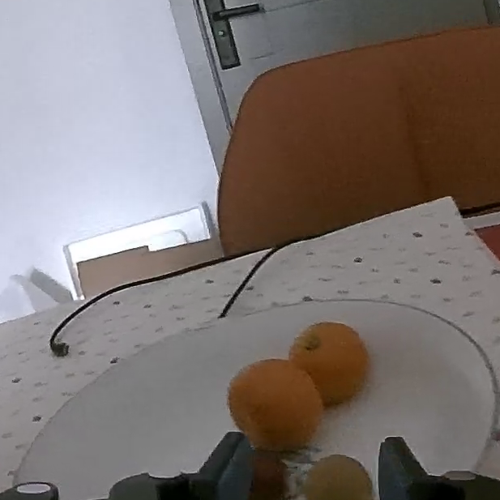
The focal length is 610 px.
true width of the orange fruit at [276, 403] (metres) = 0.04
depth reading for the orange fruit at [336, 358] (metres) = 0.27
